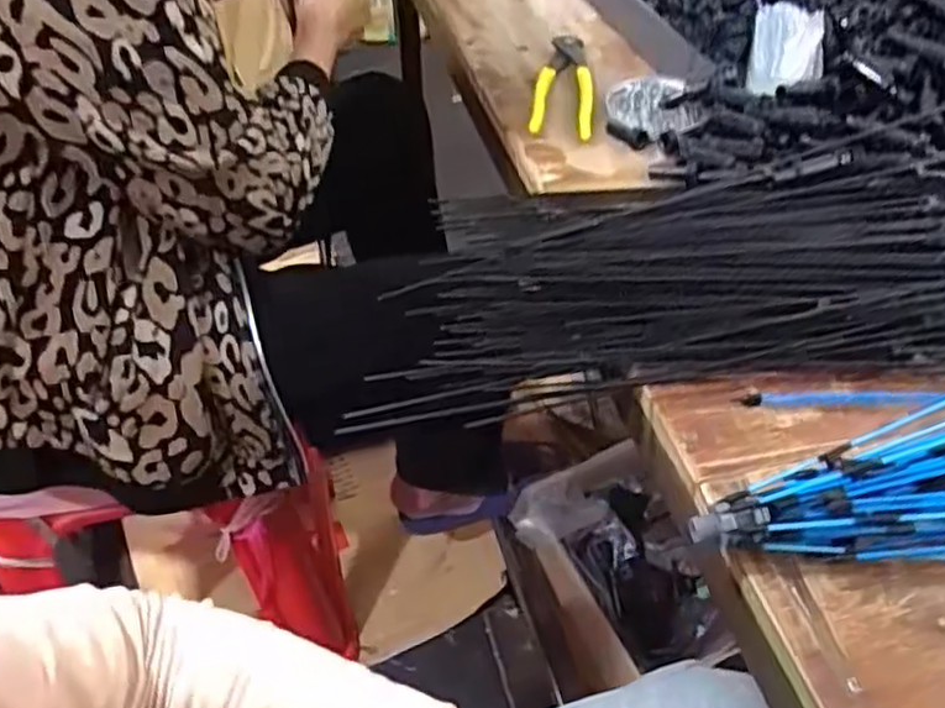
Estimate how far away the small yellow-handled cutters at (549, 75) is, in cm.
75.4
